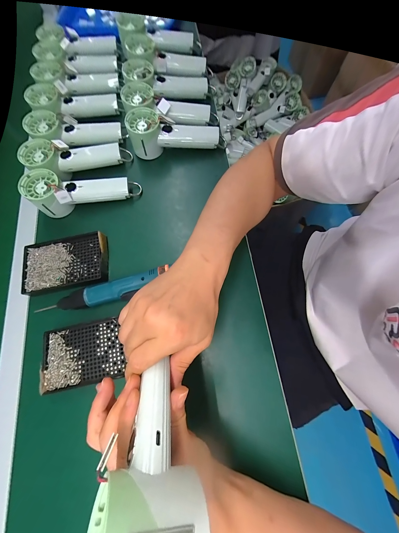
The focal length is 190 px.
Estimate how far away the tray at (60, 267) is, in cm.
34.0
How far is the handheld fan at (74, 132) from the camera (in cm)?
39.5
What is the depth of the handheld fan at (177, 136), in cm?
38.4
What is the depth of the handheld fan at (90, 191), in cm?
35.8
